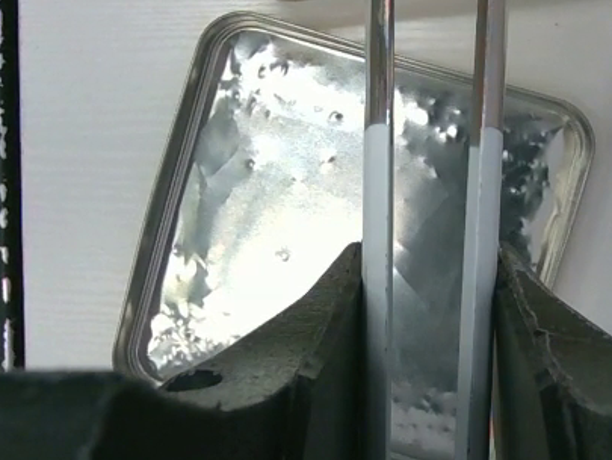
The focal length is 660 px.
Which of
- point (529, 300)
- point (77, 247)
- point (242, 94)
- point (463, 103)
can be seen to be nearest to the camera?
point (529, 300)

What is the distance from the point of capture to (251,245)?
1.035 feet

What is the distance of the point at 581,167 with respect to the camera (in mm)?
280

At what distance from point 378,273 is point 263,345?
0.111 feet

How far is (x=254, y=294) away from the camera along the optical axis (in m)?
0.317

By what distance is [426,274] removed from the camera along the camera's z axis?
299 mm

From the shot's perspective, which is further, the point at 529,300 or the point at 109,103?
the point at 109,103

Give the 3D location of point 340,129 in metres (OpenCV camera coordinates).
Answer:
(0.017, -0.047, 0.303)

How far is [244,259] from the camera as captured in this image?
1.039 ft

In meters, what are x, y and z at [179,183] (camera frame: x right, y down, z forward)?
(-0.057, -0.022, 0.321)

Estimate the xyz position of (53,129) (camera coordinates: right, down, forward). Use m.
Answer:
(-0.116, -0.048, 0.333)

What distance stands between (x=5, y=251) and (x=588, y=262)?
27.5 cm

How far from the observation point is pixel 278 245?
1.026ft

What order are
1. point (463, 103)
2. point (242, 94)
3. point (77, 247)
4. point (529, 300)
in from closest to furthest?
point (529, 300) → point (463, 103) → point (242, 94) → point (77, 247)

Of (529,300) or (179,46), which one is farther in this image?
(179,46)

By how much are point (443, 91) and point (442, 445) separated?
0.164m

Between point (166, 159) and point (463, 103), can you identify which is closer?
point (463, 103)

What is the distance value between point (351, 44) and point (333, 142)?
4.6cm

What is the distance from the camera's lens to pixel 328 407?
0.079 metres

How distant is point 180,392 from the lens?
75mm

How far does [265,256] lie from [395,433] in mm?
102

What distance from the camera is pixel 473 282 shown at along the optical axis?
0.367 ft

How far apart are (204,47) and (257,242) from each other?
0.093m
